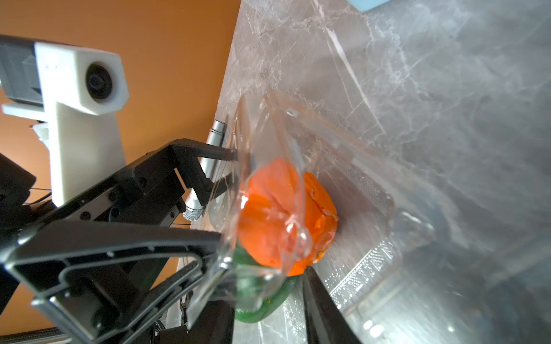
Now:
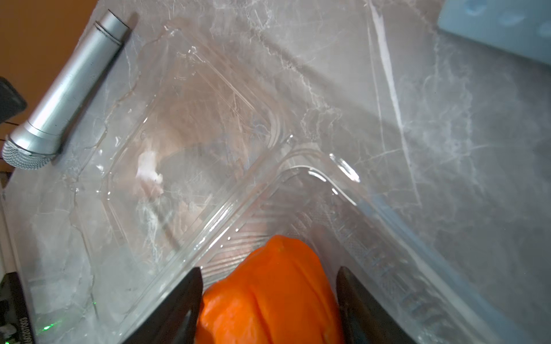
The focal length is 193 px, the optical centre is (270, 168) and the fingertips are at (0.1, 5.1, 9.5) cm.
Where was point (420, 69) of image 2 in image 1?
[362, 42]
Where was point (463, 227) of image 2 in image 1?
[420, 131]
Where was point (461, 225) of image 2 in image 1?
[418, 130]
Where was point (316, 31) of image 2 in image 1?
[302, 64]
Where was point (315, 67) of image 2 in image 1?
[305, 84]
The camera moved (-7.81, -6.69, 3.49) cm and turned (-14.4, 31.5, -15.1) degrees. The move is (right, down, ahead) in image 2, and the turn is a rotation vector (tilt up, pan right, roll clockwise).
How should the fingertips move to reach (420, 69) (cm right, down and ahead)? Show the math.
In image 1: (362, 42)
Lens distortion: small
Corrected for the turn = (362, 42) rotated by (14.4, -31.5, 15.1) degrees = (293, 4)
Disparity in x = 293 − 420 = -127 px
Pixels from centre = 293 − 270 = 23 px
Depth = (focal length × move right − pixels from centre × move ahead) ÷ disparity = (193 × (-7.81) − 23 × 3.49) ÷ (-127) = (-1507.33 − 80.27) ÷ (-127) = -1587.6 ÷ (-127) = 12.5 cm
Right of the camera ≈ 9.7 cm
Down from the camera ≈ -6.0 cm
Offset = (right, down, depth) − fingertips = (9.7, -6.0, 12.5) − (0.1, 5.1, 9.5) = (9.6, -11.1, 3.0) cm
Between the fingers? no
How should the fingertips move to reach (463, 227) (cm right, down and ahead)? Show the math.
In image 1: (420, 131)
Lens distortion: small
Corrected for the turn = (420, 131) rotated by (14.4, -31.5, 15.1) degrees = (305, 113)
Disparity in x = 305 − 463 = -158 px
Pixels from centre = 305 − 270 = 35 px
Depth = (focal length × move right − pixels from centre × move ahead) ÷ disparity = (193 × (-7.81) − 35 × 3.49) ÷ (-158) = (-1507.33 − 122.15) ÷ (-158) = -1629.48 ÷ (-158) = 10.3 cm
Right of the camera ≈ 10.3 cm
Down from the camera ≈ 2.9 cm
Offset = (right, down, depth) − fingertips = (10.3, 2.9, 10.3) − (0.1, 5.1, 9.5) = (10.2, -2.2, 0.8) cm
Between the fingers? no
